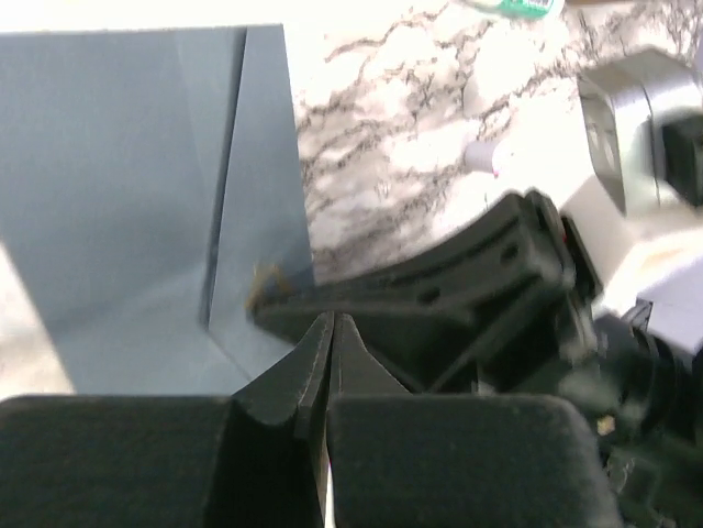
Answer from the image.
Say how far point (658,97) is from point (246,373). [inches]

Looks like 7.4 in.

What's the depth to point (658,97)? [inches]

It's about 4.5 in away.

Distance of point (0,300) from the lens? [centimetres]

It's roughly 13.7 cm from the lens.

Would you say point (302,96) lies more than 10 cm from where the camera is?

yes

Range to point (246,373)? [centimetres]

Around 20.7 cm.

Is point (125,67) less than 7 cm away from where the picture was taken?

no

